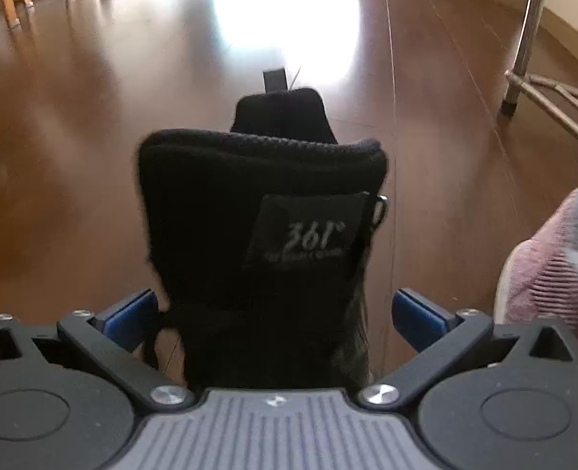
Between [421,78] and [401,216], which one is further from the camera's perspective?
[421,78]

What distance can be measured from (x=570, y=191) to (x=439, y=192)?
0.196m

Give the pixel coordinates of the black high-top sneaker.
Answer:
(265, 241)

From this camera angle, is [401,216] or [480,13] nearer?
[401,216]

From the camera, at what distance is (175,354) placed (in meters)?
0.237

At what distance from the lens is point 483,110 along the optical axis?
1.462 ft

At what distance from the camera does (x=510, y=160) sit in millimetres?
373

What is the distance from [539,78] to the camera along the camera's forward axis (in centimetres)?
41.1

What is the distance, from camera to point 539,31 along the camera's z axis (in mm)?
792

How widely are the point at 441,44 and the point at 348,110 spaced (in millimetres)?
359

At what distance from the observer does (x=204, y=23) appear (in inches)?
25.81

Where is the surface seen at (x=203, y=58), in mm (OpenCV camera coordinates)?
(-140, -288, 536)

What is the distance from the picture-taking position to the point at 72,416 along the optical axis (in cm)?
4.3

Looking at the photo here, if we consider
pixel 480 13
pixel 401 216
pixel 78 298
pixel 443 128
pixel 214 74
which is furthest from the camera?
pixel 480 13

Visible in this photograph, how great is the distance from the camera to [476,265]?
283mm

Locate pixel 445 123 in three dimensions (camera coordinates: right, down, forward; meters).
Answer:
(0.202, -0.139, 0.418)

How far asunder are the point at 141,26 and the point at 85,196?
56.6 centimetres

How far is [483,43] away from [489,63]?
0.124m
